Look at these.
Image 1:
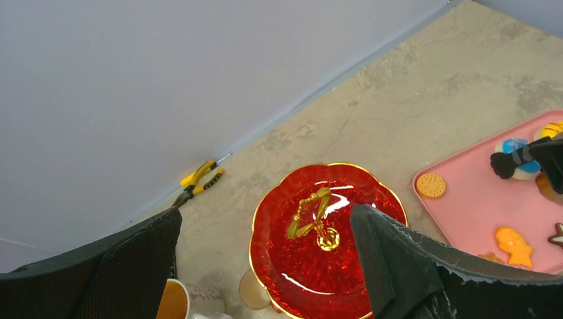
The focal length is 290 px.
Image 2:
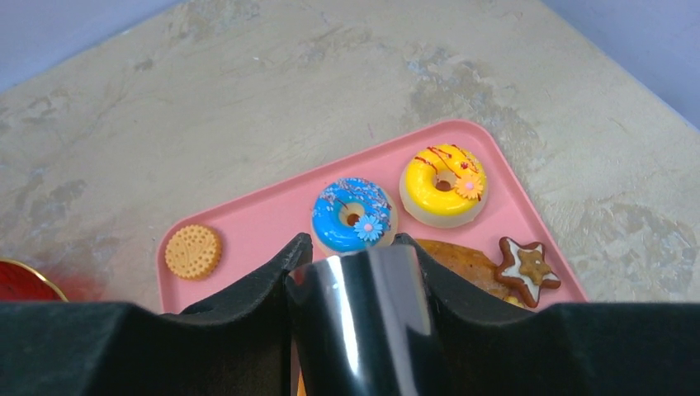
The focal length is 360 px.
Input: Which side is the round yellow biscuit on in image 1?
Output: right
